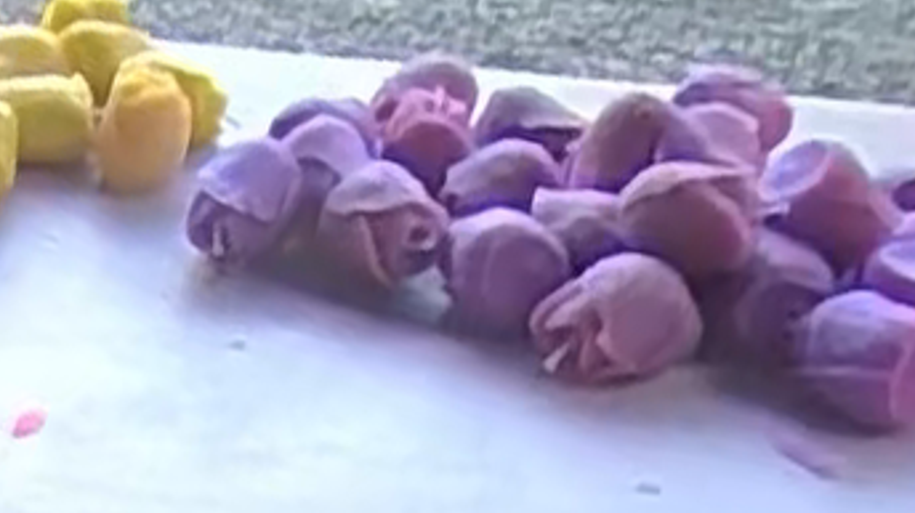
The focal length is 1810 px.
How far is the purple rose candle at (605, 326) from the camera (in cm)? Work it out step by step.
Edge pixels: (528, 324), (702, 324)
Real span ≈ 5.2 cm
Apparent span = 702 − 528 = 174 px
Depth = focal length × real span ÷ apparent span = 1810 × 5.2 ÷ 174 = 54.1 cm
